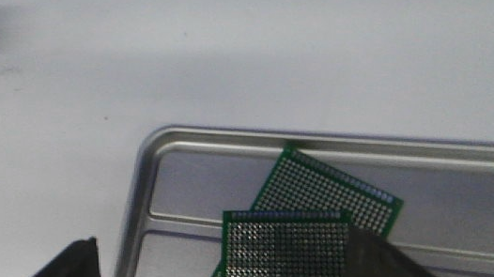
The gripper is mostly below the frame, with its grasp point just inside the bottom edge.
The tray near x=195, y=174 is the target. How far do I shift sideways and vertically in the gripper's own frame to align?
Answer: It's 1.3 centimetres to the left and 2.8 centimetres down in the gripper's frame.
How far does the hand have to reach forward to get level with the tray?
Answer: 11.9 centimetres more.
